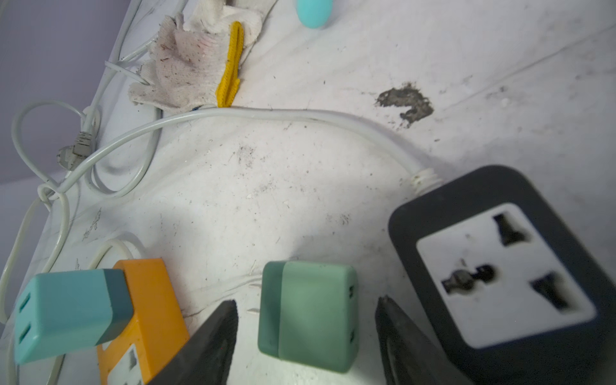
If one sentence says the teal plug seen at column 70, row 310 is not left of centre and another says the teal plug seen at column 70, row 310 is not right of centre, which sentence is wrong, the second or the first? The first.
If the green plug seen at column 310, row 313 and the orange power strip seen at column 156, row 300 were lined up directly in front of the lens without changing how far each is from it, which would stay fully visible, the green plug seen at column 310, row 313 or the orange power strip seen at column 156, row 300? The green plug.
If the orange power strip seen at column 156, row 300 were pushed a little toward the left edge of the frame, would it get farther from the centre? Yes.
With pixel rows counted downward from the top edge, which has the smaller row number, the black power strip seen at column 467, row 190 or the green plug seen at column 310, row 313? The black power strip.
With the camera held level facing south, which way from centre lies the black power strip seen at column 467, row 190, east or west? West.
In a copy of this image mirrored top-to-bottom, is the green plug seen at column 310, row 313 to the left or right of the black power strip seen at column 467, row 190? Left.
